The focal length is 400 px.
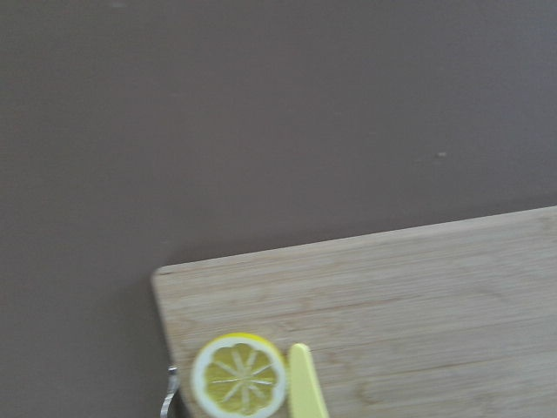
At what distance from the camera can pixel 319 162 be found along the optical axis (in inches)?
9.84

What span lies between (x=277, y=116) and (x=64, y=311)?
0.186m

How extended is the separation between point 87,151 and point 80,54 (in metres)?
0.058

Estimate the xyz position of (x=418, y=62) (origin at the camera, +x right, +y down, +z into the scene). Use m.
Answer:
(0.084, -0.090, 0.243)

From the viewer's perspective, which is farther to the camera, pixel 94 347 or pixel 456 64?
pixel 94 347

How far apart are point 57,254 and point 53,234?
0.013 m

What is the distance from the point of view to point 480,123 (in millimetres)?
248

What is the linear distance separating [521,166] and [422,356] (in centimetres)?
13.3

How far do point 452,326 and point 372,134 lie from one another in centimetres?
12.6

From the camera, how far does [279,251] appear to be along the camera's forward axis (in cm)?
23.6

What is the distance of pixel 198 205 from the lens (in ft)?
0.832

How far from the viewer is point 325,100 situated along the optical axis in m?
0.245

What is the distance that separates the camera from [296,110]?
0.806 ft

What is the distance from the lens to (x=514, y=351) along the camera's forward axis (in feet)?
0.807

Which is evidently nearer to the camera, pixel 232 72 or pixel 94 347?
pixel 232 72

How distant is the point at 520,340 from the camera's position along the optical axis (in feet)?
0.805

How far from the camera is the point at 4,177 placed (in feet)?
0.831

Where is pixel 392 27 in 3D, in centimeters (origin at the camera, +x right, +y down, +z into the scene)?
(6.7, -11.0, 24.1)

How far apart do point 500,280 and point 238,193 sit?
166mm

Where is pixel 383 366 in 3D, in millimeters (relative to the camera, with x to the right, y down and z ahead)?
(63, 94, 245)
